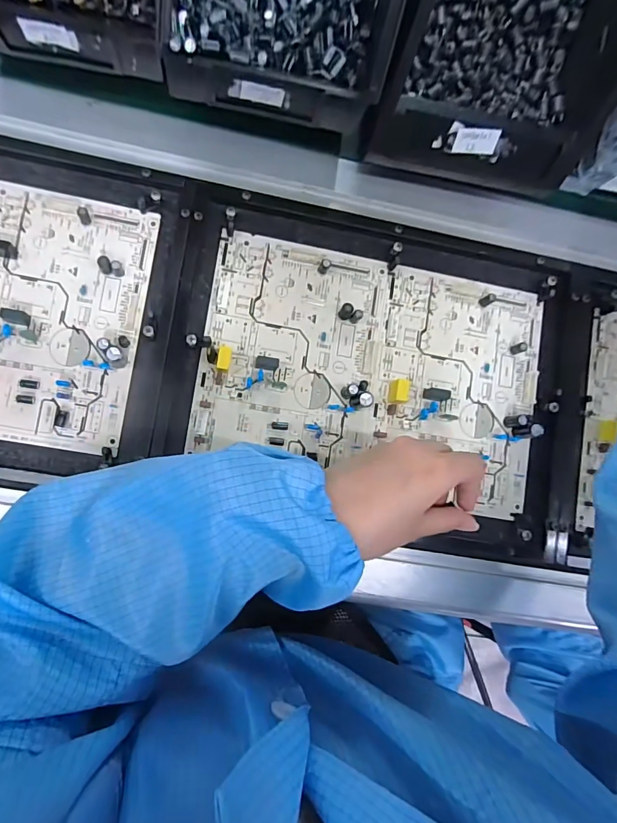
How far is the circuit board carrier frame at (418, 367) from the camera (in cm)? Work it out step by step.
Opposite edges: (171, 337), (581, 425)
Real span: about 34.7 cm
Apparent span = sqrt((581 - 171)^2 + (425 - 337)^2) = 419 px
Focal length: about 430 px
Distance = focal length * real span / apparent span = 430 * 34.7 / 419 = 35.6 cm
